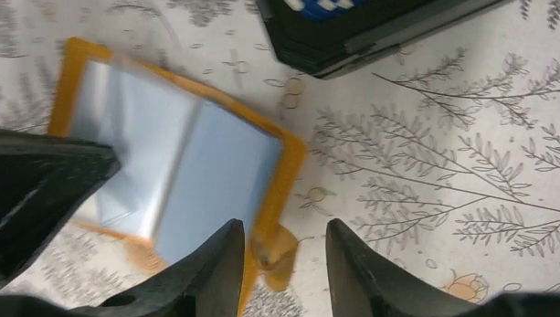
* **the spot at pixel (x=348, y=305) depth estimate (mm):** 91
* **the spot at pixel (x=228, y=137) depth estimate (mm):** 202
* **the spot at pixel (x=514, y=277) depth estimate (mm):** 189
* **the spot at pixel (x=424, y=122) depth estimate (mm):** 194
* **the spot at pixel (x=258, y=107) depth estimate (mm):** 217
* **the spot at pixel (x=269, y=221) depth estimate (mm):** 212
